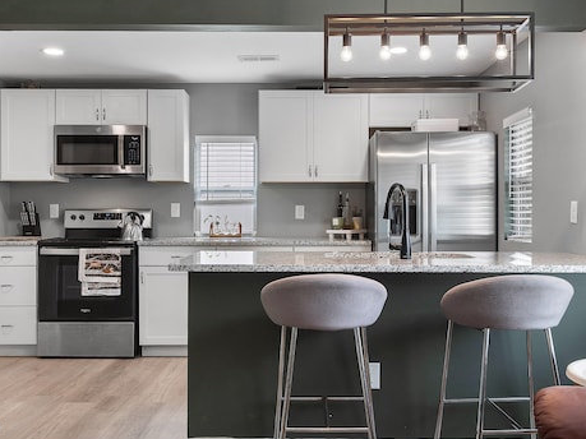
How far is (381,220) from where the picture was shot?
4.66 m

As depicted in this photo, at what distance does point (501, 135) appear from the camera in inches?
181

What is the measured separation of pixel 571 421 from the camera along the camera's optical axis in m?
1.55

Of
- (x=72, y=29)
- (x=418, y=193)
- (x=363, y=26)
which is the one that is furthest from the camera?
(x=418, y=193)

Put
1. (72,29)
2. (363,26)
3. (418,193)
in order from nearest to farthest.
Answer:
1. (363,26)
2. (72,29)
3. (418,193)

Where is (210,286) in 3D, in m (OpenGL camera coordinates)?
(-0.38, -0.31, -2.82)

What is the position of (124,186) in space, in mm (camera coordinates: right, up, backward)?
(-1490, 288, -5450)

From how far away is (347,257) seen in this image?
3.05 meters

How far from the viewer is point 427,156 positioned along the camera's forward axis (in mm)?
4574

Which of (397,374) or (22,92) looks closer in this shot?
(397,374)

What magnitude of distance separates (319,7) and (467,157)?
203 centimetres

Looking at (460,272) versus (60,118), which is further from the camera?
(60,118)

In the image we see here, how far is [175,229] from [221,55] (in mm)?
1697

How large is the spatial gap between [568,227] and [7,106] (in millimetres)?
4359

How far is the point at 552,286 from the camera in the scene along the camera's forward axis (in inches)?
89.8

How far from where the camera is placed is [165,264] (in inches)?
191

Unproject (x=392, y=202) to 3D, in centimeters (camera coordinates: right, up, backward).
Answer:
(74, 13, -454)

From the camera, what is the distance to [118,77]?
518 cm

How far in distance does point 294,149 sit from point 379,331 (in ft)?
8.60

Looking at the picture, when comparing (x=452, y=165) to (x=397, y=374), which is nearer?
(x=397, y=374)

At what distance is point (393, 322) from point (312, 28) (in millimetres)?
1518

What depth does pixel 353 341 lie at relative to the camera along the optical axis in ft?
9.22

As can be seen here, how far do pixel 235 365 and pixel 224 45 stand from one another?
2347 mm
